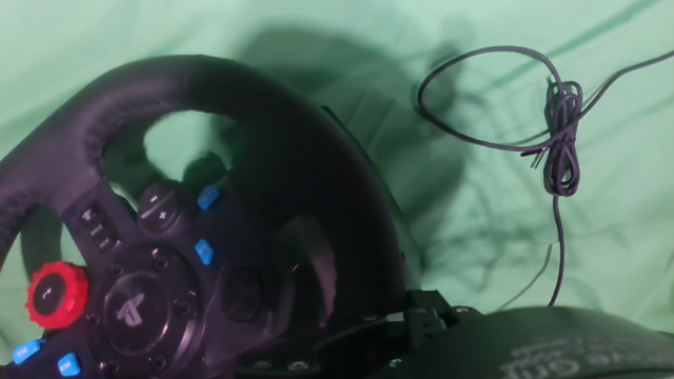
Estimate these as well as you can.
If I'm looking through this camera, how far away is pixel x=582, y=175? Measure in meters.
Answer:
0.443 m
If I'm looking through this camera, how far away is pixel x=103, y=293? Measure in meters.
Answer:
0.263 m
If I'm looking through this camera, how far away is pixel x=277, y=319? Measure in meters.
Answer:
0.230 m
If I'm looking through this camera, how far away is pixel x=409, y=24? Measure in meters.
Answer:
0.362 m
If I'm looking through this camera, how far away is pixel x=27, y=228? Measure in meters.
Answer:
0.378 m
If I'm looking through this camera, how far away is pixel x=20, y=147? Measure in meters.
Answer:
0.288 m
